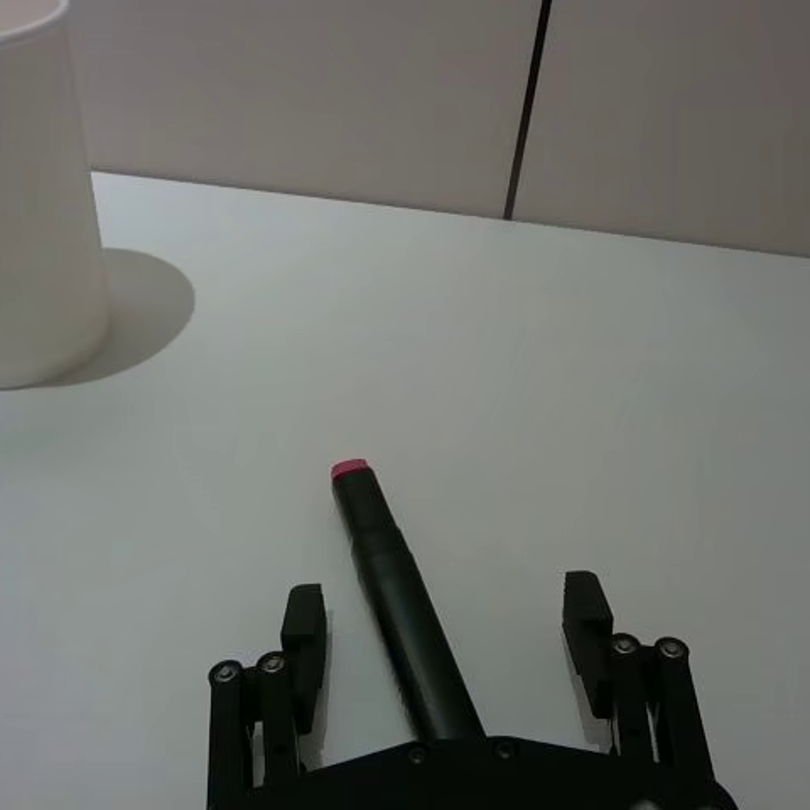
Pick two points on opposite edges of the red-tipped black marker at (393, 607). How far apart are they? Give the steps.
Actual size ≈ 1.5 cm
Opposite edges: (373, 615), (427, 594)
Size in pixels = √((427 - 373)² + (615 - 594)²) = 58 px
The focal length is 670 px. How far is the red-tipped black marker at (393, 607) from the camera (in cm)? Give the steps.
Distance = focal length · actual size / size in pixels = 670 · 1.5 / 58 = 17.3 cm
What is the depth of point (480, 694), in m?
0.183
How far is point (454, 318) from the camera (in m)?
0.293
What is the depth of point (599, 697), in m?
0.150
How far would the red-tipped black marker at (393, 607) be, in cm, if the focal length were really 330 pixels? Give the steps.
Distance = focal length · actual size / size in pixels = 330 · 1.5 / 58 = 8.5 cm
